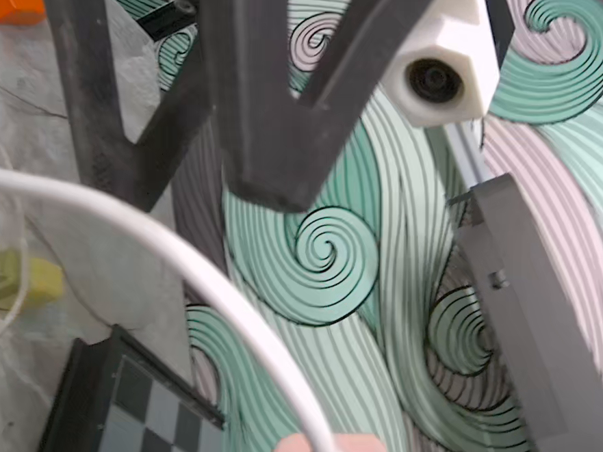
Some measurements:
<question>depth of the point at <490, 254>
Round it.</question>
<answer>15 inches</answer>
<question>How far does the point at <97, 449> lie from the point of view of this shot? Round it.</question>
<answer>13 inches</answer>
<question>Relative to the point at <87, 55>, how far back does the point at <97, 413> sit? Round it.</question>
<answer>10 inches</answer>
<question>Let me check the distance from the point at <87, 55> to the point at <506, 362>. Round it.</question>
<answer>13 inches</answer>
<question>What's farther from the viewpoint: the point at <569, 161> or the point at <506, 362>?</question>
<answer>the point at <569, 161></answer>
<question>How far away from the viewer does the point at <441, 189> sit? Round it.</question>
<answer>22 inches</answer>
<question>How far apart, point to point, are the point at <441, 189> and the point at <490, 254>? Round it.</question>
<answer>8 inches</answer>
